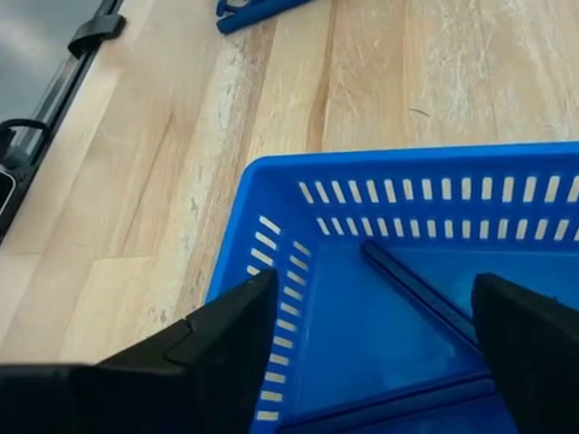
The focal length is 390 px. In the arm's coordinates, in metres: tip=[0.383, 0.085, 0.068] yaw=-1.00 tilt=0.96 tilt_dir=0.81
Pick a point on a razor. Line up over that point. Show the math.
Razor: at (417, 295)
Going straight down, the gripper lands at: (409, 342)
Gap right in the picture ~ 0.006 m
Gap up in the picture ~ 0.018 m
Picture right, in the arm's axes = (cos(yaw), sin(yaw)) = (cos(-1.00), sin(-1.00)) = (0.540, -0.841)
Picture up, in the arm's axes = (-sin(yaw), cos(yaw)) = (0.841, 0.540)
Move = gap right * picture right + gap up * picture up = 0.006 * (0.540, -0.841) + 0.018 * (0.841, 0.540) = (0.018, 0.005) m
Target = tip + move = (0.383, 0.085) + (0.018, 0.005) = (0.401, 0.090) m
Length of the move = sqrt(0.018**2 + 0.005**2) = 0.019 m
Already lined up (within 0.02 m)? 0.019 < 0.02, so yes
